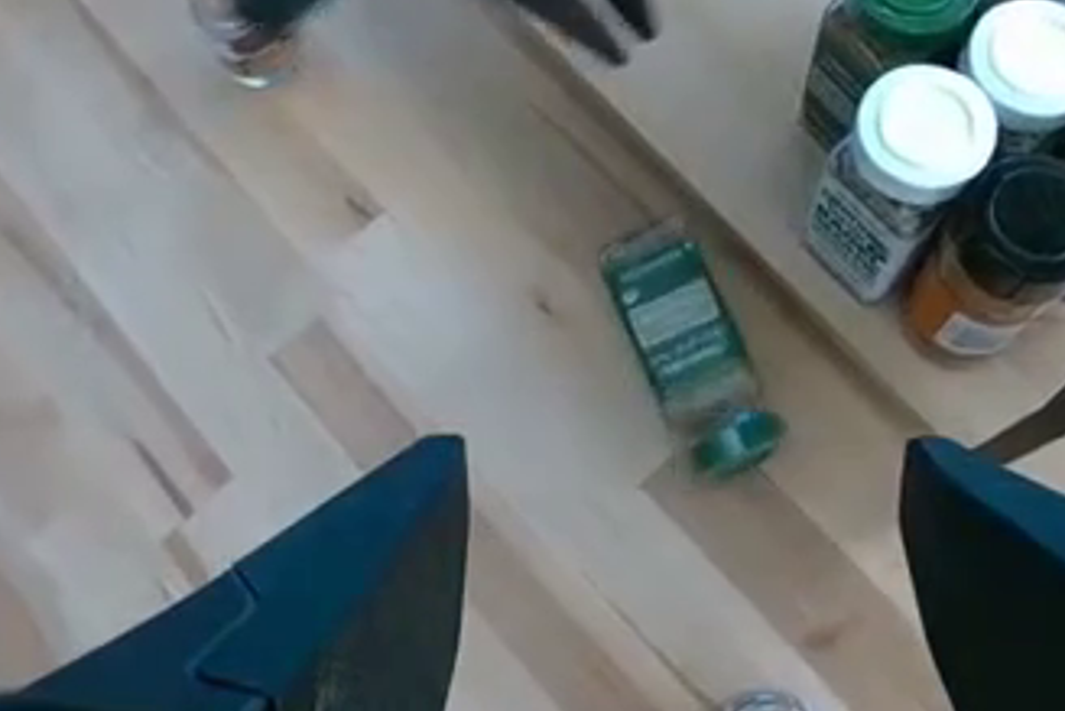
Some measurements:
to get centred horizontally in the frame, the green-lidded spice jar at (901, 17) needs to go left.
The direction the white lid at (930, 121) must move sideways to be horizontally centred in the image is left.
